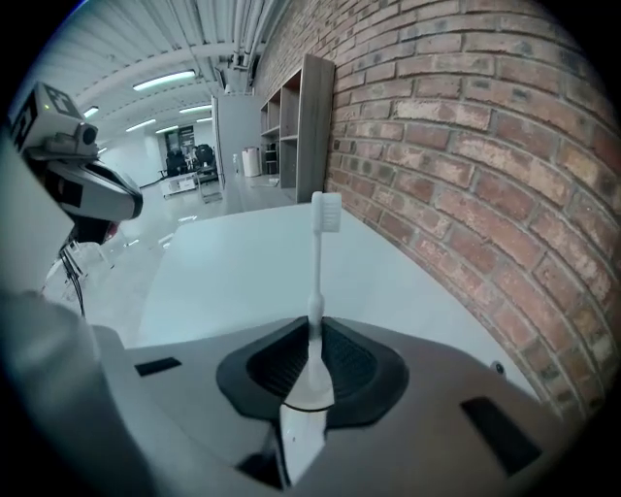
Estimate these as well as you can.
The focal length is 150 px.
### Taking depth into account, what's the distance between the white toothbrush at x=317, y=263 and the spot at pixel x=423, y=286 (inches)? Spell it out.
twelve inches

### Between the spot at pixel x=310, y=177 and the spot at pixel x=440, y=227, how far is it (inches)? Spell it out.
twenty inches

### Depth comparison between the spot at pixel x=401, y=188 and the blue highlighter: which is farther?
no blue highlighter visible

